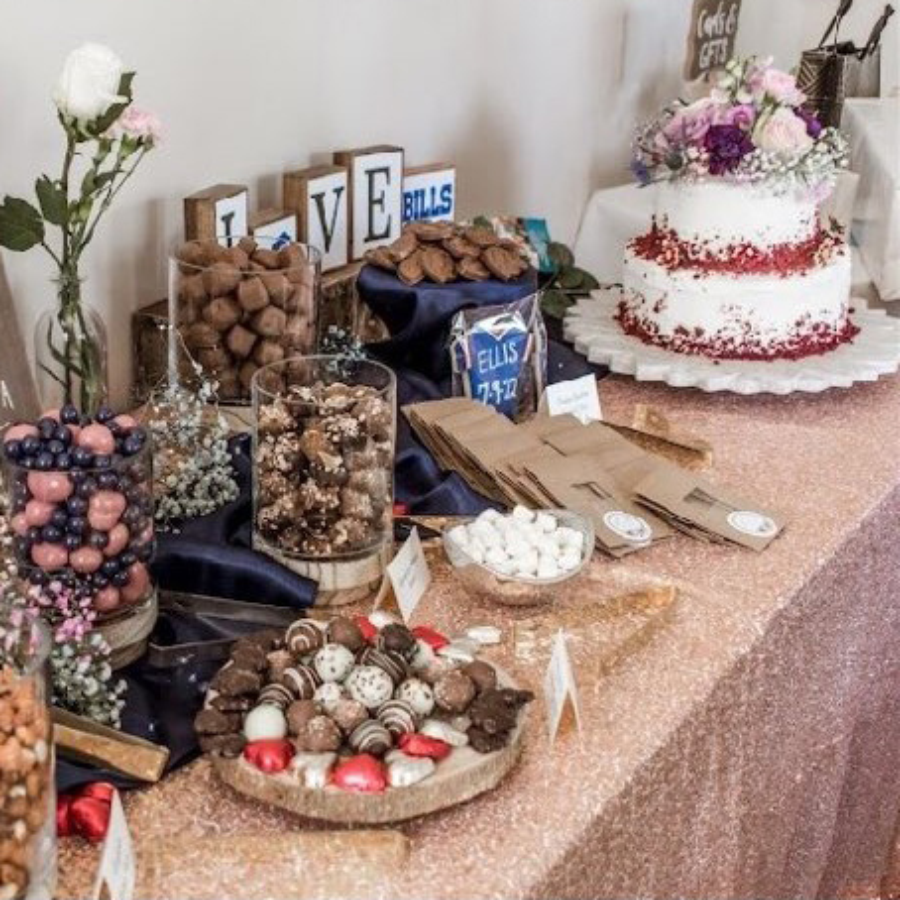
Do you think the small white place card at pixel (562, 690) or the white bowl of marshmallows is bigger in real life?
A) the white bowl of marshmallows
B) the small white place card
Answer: A)
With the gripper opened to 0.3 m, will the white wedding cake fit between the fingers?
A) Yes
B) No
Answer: A)
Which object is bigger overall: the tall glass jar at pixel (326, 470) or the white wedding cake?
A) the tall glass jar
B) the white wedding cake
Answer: B)
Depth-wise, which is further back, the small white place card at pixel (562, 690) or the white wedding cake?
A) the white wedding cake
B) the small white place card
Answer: A)
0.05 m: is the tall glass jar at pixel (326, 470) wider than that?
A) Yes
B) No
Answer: A)
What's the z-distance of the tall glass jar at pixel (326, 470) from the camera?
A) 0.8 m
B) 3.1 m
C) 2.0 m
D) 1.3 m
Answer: C)
